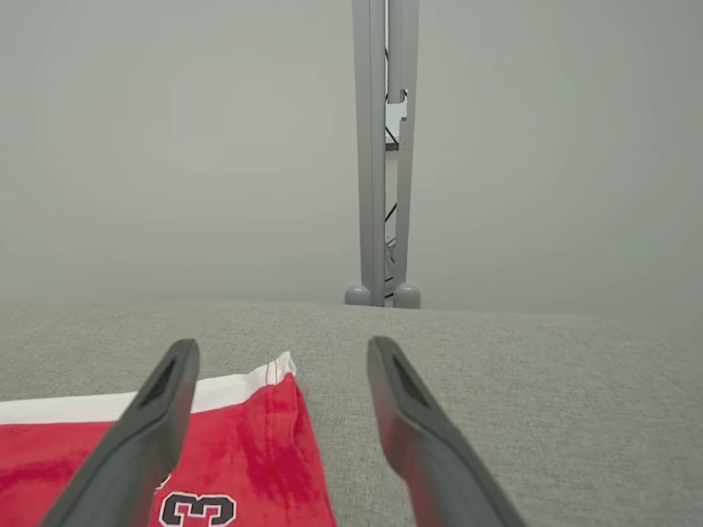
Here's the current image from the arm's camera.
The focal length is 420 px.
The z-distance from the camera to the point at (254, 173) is 603 millimeters.
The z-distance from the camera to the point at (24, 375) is 258 millimeters.
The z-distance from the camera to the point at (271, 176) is 601 millimeters.
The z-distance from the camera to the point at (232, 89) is 560 millimeters.
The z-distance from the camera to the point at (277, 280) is 671 millimeters.
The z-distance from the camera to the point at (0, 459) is 164 millimeters.
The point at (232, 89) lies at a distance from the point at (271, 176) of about 120 millimeters.
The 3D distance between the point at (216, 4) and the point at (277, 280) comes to 375 millimeters.
